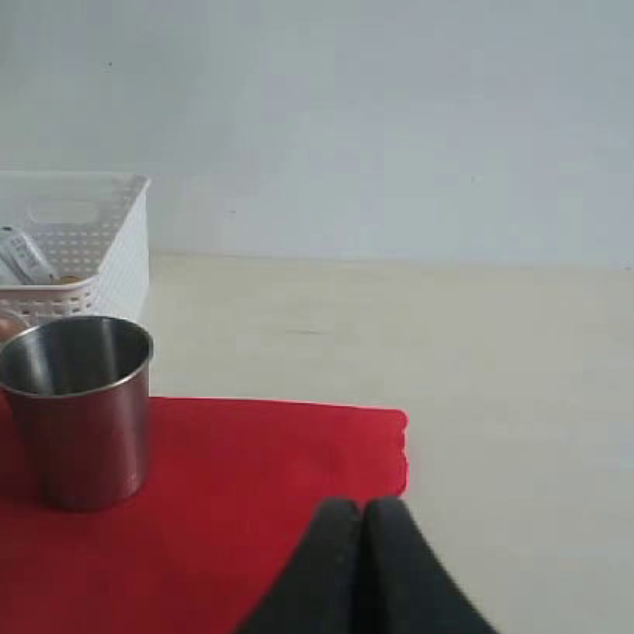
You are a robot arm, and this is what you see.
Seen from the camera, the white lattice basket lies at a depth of 62.8 centimeters.
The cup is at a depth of 41.6 centimeters.
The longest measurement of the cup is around 10.1 centimeters.
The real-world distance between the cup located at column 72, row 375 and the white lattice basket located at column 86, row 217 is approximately 25.3 centimeters.
